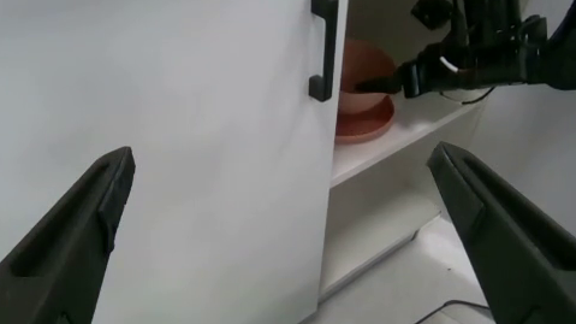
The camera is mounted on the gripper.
### Depth-wise, which is further back, the spot at pixel (390,280) or the spot at pixel (535,153)? Tell me briefly.
The spot at pixel (390,280) lies farther out.

### Depth-wise, which is further back, the spot at pixel (300,223) or the spot at pixel (408,313)? Tell me briefly.
The spot at pixel (408,313) lies farther out.

### Depth-wise, which is further back, the spot at pixel (332,110) or the spot at pixel (452,293)? Tell me briefly.
The spot at pixel (452,293) lies farther out.

### the camera and the spot at pixel (505,18) more than 1.1 m apart? (Y/N)
N.

### Please estimate how far the spot at pixel (390,280) lies from the spot at pixel (300,223). In m, please. Tell me briefly.
It comes to 0.464 m.

